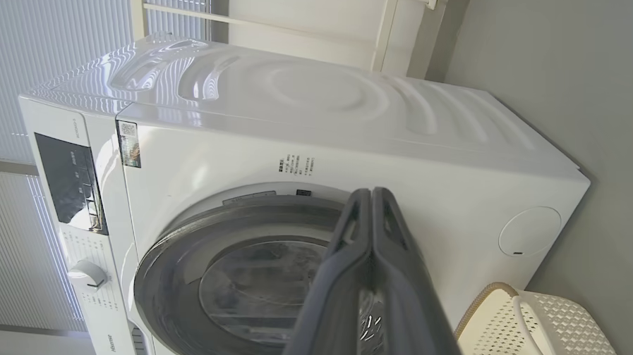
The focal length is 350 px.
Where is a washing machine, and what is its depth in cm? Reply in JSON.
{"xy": [211, 141], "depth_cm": 40.8}
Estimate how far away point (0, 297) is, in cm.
162.3
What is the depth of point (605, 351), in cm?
40.3
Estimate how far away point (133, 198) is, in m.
0.441
